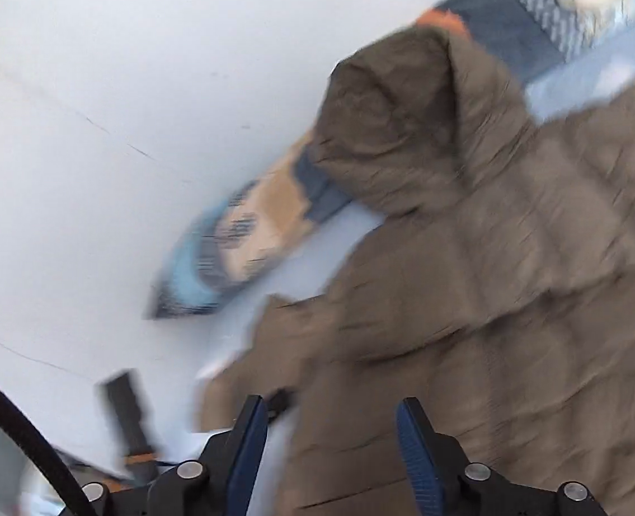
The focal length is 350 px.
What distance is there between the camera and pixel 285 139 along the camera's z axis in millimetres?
1151

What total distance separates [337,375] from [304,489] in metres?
0.125

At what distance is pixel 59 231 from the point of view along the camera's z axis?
908 millimetres

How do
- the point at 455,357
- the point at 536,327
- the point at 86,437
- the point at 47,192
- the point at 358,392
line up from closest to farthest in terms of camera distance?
the point at 536,327 < the point at 455,357 < the point at 358,392 < the point at 86,437 < the point at 47,192

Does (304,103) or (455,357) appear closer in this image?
(455,357)

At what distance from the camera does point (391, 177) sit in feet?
1.533

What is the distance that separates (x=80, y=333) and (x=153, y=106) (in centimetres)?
83.9

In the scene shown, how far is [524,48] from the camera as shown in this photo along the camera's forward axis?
40.8cm

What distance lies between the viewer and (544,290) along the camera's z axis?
0.204 metres

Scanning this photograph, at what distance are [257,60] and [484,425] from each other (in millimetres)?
1120

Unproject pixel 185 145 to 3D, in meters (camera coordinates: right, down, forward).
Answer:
(-0.506, -0.451, 1.217)

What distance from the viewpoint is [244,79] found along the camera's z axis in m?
1.015

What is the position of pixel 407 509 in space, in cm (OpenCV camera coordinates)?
(6.2, 17.0, 18.3)

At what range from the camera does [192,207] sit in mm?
1328

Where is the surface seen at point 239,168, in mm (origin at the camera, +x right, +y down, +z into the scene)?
(-295, -347, 1257)

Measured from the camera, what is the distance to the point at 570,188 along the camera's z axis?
0.731ft

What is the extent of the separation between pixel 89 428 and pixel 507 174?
1.063m

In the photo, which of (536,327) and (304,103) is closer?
(536,327)

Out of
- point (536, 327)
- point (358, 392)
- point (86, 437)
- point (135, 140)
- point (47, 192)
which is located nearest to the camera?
point (536, 327)

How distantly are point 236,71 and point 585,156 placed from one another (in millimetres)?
1047

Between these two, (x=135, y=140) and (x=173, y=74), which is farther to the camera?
(x=135, y=140)

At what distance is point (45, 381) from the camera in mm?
681

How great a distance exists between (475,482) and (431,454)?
0.61 inches
